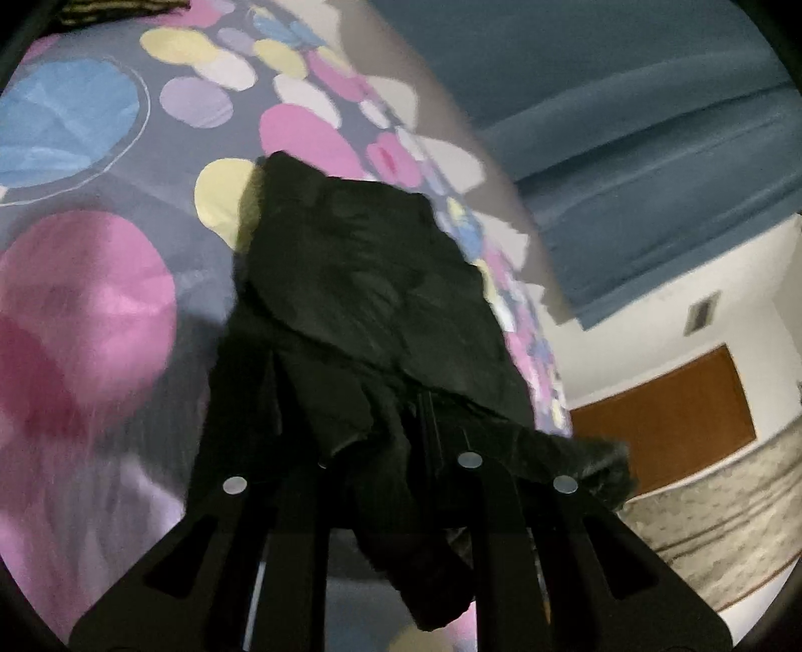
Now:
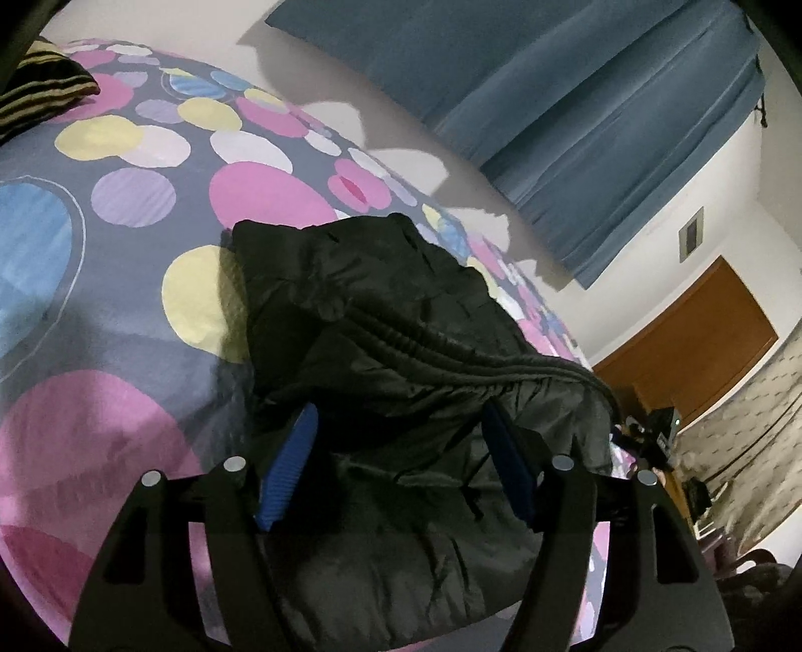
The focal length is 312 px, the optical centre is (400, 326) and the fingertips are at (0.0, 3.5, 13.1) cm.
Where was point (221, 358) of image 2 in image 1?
[226, 243]
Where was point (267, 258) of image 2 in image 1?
[290, 186]
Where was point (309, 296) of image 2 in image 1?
[314, 223]
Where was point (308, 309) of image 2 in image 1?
[311, 231]
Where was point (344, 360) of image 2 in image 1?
[323, 280]
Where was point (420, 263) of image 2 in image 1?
[425, 241]
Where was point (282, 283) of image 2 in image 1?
[297, 205]
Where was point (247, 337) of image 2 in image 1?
[252, 236]
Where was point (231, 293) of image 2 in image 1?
[253, 202]
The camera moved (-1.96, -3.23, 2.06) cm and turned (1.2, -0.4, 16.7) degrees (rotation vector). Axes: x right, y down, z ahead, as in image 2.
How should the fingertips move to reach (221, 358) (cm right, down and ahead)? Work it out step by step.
In image 1: (226, 243)
Lens distortion: too large to triangulate
Depth by eye ≈ 15.2 cm
Right of the camera ≈ -10.0 cm
Down from the camera ≈ 1.8 cm
Offset = (right, down, depth) - fingertips = (-10.0, 1.8, 15.2) - (0.0, 3.5, 13.1) = (-10.0, -1.7, 2.1) cm
Between the fingers? no
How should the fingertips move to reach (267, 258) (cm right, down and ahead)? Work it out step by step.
In image 1: (290, 186)
Lens distortion: too large to triangulate
Depth by eye ≈ 18.5 cm
Right of the camera ≈ -8.6 cm
Down from the camera ≈ -4.4 cm
Offset = (right, down, depth) - fingertips = (-8.6, -4.4, 18.5) - (0.0, 3.5, 13.1) = (-8.6, -7.9, 5.4) cm
Between the fingers? no
